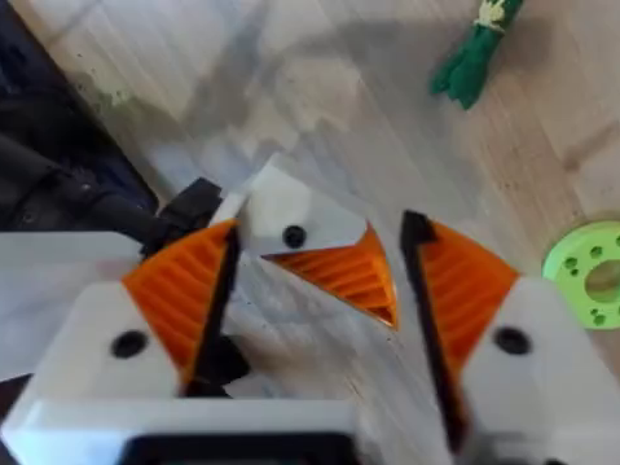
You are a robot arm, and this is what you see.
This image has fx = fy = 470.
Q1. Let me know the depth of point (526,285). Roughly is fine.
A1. I'd estimate 0.14 m.

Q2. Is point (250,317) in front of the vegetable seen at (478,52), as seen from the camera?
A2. no

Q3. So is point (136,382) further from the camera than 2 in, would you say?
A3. yes

